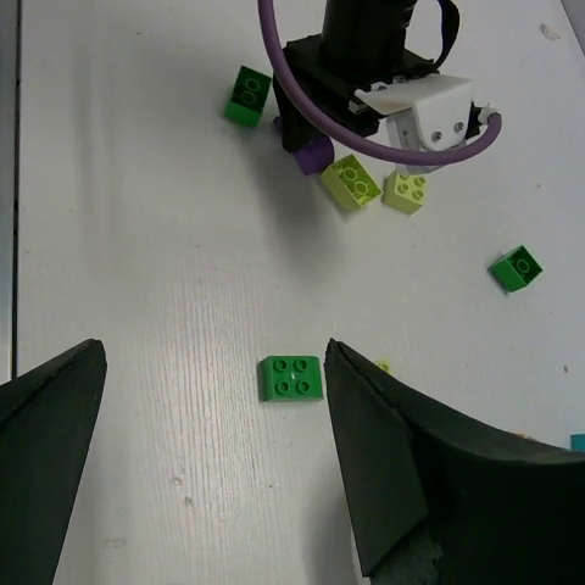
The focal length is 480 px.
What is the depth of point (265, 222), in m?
0.411
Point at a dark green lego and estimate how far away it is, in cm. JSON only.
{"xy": [289, 377], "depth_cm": 35.1}
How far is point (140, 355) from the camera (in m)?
0.344
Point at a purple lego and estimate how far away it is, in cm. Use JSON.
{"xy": [316, 155], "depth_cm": 42.9}
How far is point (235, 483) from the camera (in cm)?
33.3
